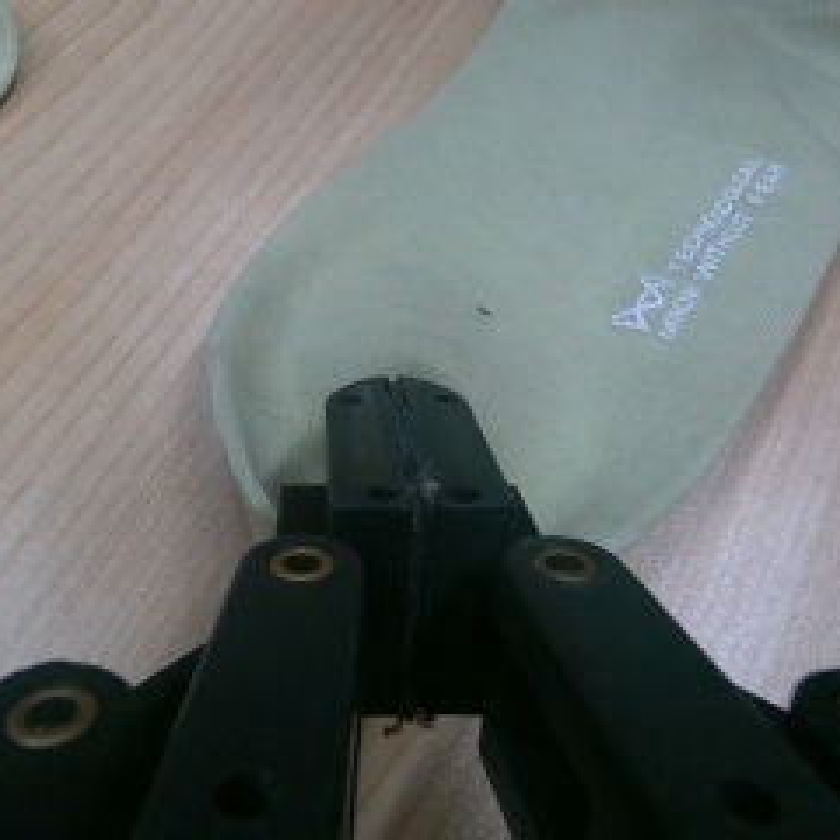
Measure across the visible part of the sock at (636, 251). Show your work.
Real size ≈ 7.3 cm
Endpoints: (435, 102), (775, 355)
Apparent size = sqrt((775 - 435)^2 + (355 - 102)^2) = 424 px
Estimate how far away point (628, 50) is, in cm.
14.7
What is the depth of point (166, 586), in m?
0.11
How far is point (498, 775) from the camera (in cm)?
7.4
